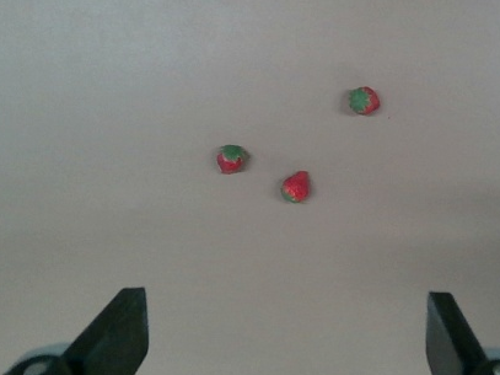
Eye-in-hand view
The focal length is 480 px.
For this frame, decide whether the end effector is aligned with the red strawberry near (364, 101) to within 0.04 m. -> No
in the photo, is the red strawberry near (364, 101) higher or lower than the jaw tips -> Higher
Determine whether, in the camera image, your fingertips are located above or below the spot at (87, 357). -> Above
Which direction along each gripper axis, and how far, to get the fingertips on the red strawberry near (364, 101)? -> Right by 0.062 m, then up by 0.045 m, then forward by 0.386 m
